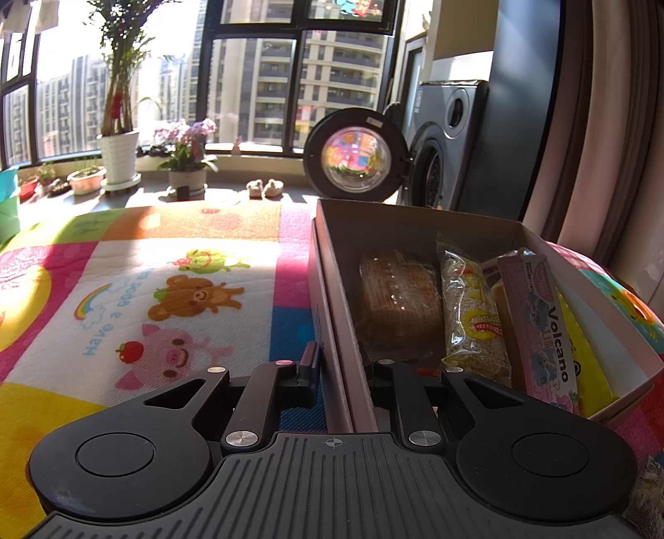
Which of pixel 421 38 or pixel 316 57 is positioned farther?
pixel 316 57

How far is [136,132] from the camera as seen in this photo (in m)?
1.51

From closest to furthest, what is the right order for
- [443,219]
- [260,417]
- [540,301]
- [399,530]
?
[399,530] < [260,417] < [540,301] < [443,219]

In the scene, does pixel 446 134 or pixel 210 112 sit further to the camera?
pixel 210 112

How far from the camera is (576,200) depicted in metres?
0.51

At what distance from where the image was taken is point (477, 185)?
2.673 feet

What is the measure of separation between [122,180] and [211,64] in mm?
1070

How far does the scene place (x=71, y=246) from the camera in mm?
241

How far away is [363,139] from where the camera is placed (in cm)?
135.9

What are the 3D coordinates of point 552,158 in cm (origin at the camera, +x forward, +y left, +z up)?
(53.3, -48.5, 26.9)

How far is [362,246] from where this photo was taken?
0.26m

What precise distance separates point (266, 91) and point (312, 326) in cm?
243.7

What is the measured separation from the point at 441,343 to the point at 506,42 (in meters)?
0.89

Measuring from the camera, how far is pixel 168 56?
1874 mm

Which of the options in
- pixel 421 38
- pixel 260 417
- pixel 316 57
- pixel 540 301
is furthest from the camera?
pixel 316 57

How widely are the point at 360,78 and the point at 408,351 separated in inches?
94.84

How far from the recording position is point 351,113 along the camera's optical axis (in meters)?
1.26

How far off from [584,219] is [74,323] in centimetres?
81.3

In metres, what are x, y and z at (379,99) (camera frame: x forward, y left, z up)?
(2.018, -0.337, 1.325)

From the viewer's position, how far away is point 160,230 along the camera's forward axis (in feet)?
0.91

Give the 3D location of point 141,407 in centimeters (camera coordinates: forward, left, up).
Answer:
(6.4, 5.0, -3.3)

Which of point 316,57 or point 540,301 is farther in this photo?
point 316,57

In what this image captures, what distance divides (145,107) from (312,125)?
1.42 meters
